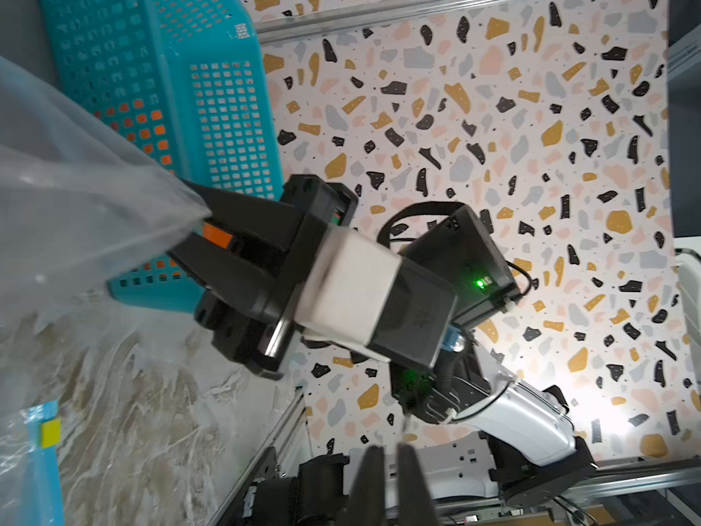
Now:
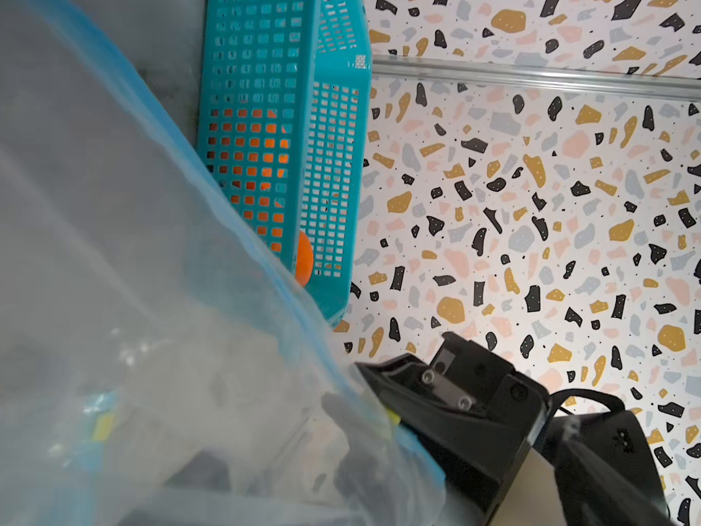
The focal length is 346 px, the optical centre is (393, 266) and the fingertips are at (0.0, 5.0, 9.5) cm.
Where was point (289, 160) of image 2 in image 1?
[169, 145]
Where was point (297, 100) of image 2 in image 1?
[156, 82]
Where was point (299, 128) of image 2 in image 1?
[167, 109]
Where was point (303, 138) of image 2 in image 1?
[173, 118]
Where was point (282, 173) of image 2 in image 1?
[166, 159]
